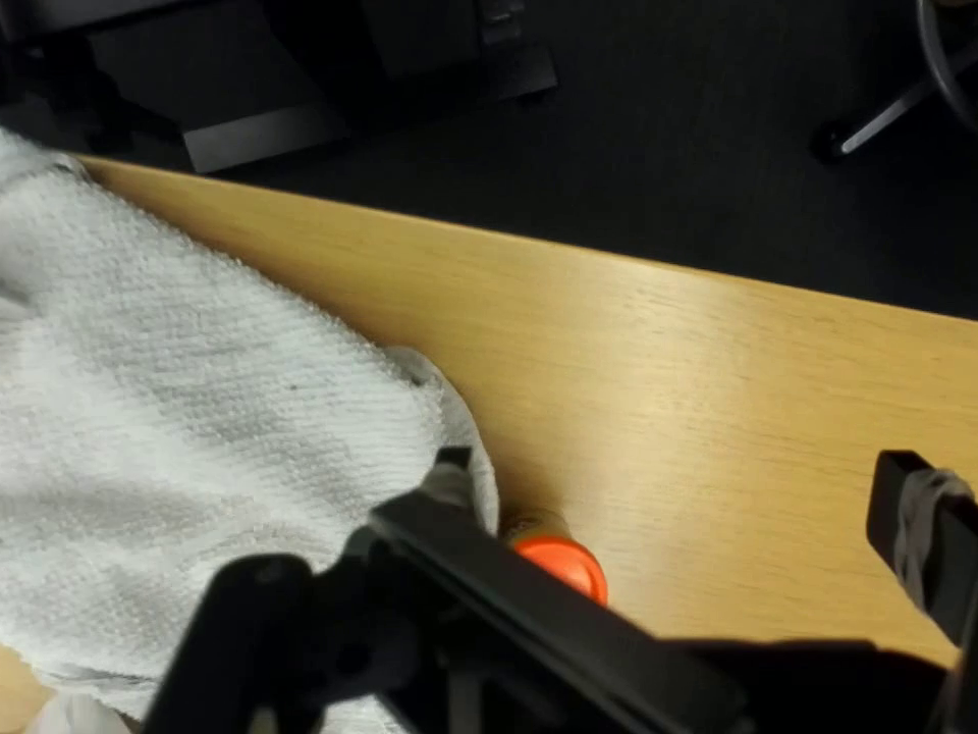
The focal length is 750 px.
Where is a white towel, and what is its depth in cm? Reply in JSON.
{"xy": [170, 429], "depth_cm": 30.9}
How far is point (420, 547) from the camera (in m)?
0.109
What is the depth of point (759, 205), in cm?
133.9
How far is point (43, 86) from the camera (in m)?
0.337
